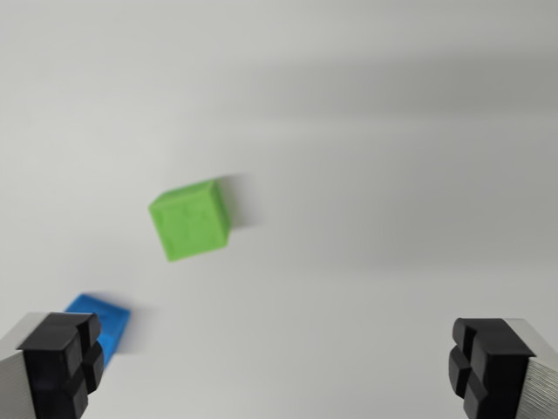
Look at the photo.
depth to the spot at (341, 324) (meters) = 0.469
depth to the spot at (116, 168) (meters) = 0.420
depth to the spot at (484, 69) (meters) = 0.408
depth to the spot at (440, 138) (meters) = 0.422
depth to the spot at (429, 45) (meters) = 0.401
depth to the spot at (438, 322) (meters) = 0.472
